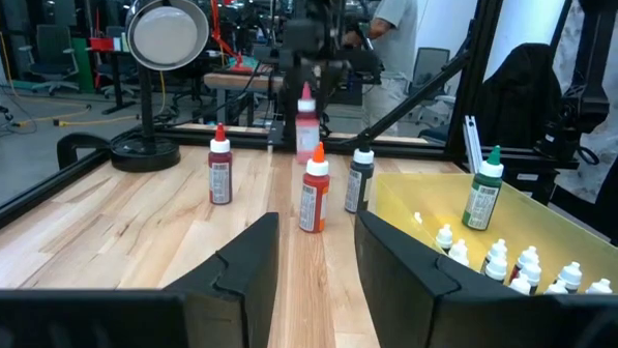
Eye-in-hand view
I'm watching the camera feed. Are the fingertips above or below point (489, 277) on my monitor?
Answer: above
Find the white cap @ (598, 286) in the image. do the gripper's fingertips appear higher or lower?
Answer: higher
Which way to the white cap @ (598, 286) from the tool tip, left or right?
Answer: right
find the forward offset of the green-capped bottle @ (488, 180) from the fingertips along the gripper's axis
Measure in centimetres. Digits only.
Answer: 32.9
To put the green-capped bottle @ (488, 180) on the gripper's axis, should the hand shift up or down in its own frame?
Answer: down
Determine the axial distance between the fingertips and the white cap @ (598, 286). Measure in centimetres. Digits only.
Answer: 16.3
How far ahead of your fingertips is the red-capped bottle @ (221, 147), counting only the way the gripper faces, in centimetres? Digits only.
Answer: 36.5
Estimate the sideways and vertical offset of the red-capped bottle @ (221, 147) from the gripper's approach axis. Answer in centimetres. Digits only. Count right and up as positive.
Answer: [-10.9, -7.8]
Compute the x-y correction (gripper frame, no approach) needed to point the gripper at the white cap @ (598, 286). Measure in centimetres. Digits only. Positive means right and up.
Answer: [28.2, -15.6]
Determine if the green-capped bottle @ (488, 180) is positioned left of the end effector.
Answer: no
